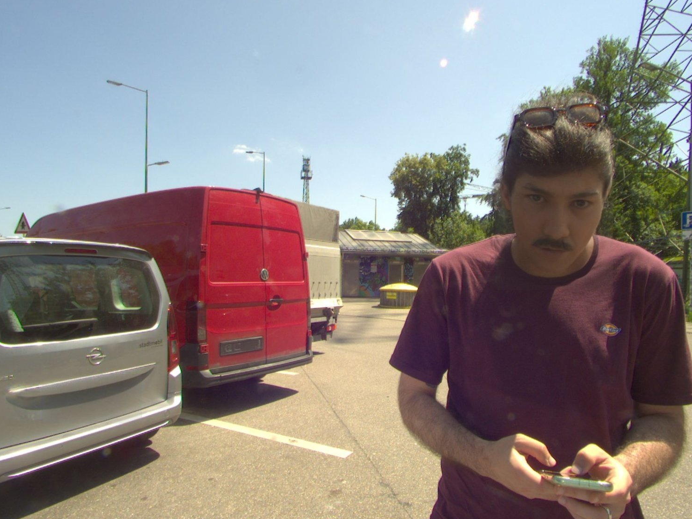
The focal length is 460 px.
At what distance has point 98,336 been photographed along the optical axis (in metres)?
3.26

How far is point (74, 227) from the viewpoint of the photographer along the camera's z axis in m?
6.48

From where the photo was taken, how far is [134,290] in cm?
363

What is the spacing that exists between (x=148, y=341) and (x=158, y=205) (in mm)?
2234

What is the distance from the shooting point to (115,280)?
3.54m

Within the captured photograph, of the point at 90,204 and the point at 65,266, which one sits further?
the point at 90,204

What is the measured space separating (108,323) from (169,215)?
219cm

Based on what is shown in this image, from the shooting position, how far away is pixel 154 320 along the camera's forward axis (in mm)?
3724

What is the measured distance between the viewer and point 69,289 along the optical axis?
315 cm

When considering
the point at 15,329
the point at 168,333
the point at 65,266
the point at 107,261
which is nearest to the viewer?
the point at 15,329

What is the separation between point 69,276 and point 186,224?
1904mm

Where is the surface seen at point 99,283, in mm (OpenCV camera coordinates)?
(-2270, 199, 3920)

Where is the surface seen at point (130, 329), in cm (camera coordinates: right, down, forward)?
(-179, 53, 351)

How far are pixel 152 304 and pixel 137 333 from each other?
0.31m

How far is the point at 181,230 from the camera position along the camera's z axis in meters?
5.05

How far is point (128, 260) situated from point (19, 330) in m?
0.92

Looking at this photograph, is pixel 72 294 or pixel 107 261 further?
pixel 107 261

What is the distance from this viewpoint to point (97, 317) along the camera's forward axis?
3.22 m

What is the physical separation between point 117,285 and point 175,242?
3.42 ft

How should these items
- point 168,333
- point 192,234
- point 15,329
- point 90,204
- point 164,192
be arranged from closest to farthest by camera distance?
point 15,329, point 168,333, point 192,234, point 164,192, point 90,204

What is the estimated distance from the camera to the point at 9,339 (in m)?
2.80

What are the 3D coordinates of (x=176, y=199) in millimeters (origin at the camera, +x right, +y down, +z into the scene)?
(-2095, -660, 5197)
